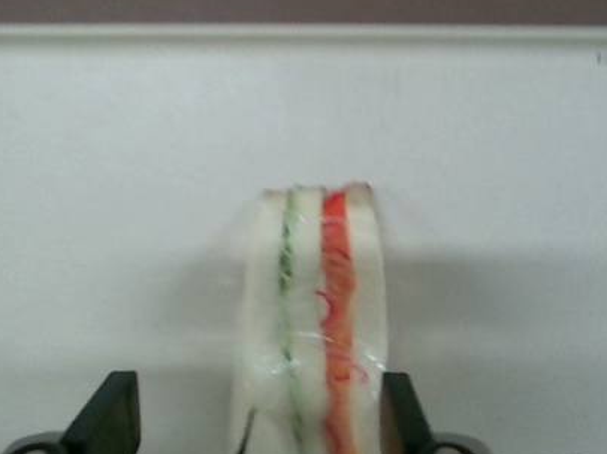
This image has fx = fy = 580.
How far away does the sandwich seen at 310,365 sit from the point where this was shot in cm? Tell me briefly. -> The sandwich seen at 310,365 sits about 20.8 centimetres away.
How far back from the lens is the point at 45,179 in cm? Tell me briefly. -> Close to 24.4 centimetres.
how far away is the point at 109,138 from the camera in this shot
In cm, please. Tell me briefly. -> Somewhere near 24.4 centimetres.
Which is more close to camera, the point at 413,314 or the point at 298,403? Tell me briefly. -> the point at 298,403
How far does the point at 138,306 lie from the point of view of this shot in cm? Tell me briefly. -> About 25.0 centimetres from the camera.
